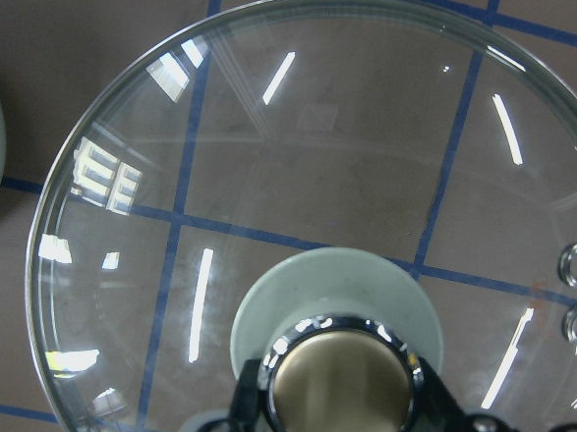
camera depth of point (269, 426) ... 13.3 cm
camera depth of point (326, 223) ... 40.2 cm
camera depth of point (20, 204) ... 42.3 cm
camera depth of point (432, 17) ... 17.5 cm
camera depth of point (76, 84) ... 40.1 cm
